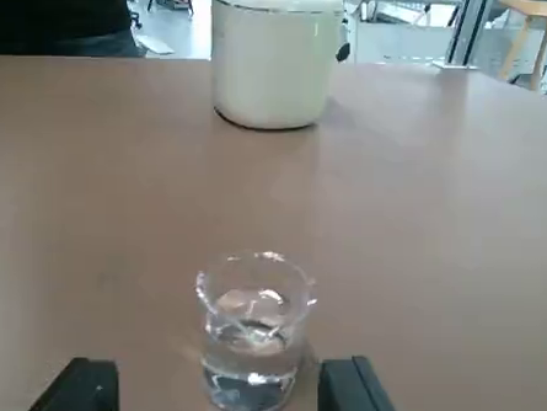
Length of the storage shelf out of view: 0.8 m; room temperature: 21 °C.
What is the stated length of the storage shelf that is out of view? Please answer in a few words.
0.8 m
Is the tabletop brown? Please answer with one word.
Yes
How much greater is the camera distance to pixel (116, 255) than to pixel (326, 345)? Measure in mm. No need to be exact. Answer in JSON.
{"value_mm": 47}
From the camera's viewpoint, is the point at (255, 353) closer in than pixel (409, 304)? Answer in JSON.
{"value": true}
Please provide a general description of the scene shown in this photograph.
A small transparent cup stands on a smooth brown tabletop, between two dark gripper fingers at the bottom edge of the view. A pale, cream-coloured cylindrical container stands farther back on the same surface. Part of a bright room, including some furniture, is visible in the background.
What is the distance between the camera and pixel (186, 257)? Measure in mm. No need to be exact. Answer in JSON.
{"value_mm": 306}
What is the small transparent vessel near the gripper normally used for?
Holding liquids
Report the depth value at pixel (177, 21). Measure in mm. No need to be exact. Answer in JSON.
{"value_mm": 5025}
